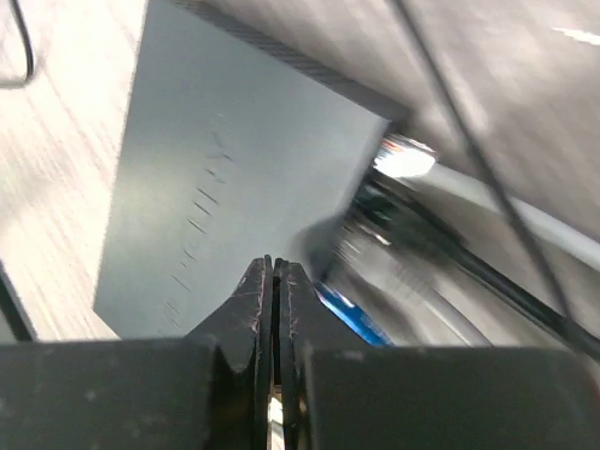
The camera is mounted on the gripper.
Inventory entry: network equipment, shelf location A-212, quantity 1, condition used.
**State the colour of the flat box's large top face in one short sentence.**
The top face of the box is grey.

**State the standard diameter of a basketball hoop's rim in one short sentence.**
A standard basketball rim is 18 inches (about 46 cm) in diameter.

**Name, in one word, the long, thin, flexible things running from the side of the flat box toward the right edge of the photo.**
Cables

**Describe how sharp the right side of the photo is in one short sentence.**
The right side of the photo is noticeably blurry.

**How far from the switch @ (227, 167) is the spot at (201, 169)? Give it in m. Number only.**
0.013

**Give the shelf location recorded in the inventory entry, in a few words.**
Shelf location A-212

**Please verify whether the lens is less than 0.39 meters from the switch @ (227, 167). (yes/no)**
Yes.

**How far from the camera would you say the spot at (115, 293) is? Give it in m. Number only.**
0.223

